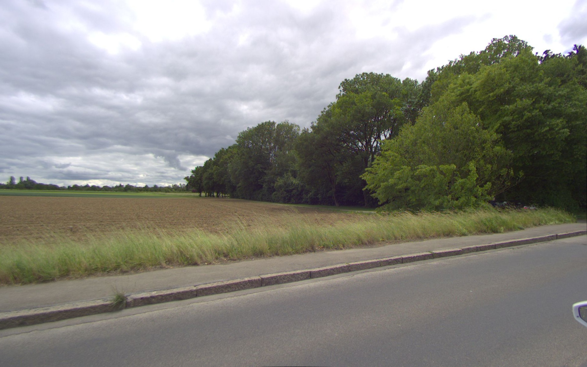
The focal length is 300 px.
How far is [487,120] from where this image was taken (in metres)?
23.1

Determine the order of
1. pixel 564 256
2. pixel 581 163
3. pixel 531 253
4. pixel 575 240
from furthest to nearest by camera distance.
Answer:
pixel 581 163
pixel 575 240
pixel 531 253
pixel 564 256

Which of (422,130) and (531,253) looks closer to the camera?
(531,253)

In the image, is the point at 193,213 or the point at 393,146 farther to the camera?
the point at 193,213

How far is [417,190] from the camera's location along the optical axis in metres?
19.8

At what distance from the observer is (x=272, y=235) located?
7.92 meters

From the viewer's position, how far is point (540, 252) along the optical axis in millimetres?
8009

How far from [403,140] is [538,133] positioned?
8.98 m

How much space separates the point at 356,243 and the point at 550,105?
75.3 ft

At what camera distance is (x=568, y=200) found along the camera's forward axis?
25.3 metres

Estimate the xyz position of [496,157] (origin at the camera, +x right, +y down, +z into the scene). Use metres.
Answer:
(14.58, -2.00, 21.86)

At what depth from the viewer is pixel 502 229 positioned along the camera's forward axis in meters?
12.3

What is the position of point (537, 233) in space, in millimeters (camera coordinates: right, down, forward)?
(8466, 1600, 10558)

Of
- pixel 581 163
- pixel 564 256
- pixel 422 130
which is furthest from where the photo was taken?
pixel 581 163

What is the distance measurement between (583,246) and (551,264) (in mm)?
3659

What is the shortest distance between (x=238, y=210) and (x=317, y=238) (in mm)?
34808

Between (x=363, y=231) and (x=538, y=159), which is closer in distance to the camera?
(x=363, y=231)

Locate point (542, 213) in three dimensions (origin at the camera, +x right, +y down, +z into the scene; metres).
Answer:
(12.94, 1.37, 15.81)

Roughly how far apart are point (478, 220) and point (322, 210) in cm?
3001

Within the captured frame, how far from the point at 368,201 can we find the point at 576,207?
2859 centimetres

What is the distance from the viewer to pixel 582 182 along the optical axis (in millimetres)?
25938

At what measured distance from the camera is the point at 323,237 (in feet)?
28.2

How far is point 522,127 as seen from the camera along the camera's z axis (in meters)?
21.2
